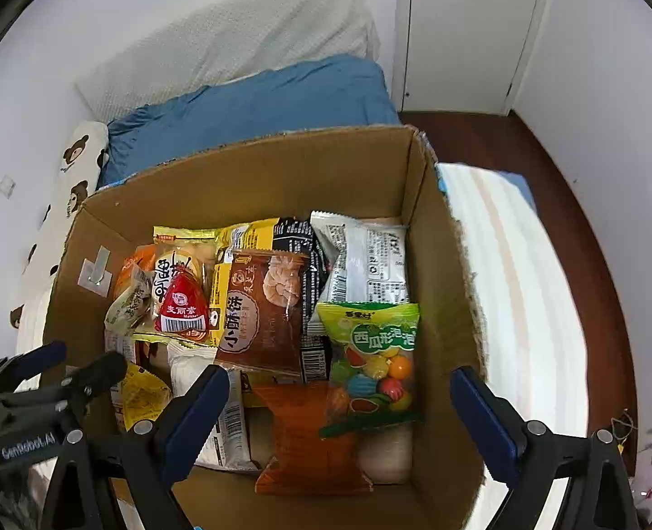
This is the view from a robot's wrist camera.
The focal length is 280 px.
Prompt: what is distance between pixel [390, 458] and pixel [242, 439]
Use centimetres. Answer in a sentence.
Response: I get 13.3 cm.

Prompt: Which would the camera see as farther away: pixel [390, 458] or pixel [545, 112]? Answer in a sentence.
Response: Pixel [545, 112] is the farther one.

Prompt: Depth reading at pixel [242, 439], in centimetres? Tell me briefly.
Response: Estimated at 20.4 cm.

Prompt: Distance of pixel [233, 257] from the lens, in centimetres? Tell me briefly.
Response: 23.4 cm or so.

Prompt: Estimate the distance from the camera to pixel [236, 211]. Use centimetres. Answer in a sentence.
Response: Pixel [236, 211] sits about 27.2 cm away.

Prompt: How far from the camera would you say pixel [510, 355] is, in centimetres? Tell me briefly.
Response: Depth: 20.9 cm.

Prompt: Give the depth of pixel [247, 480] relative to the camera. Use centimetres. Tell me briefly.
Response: Somewhere near 18.3 cm.

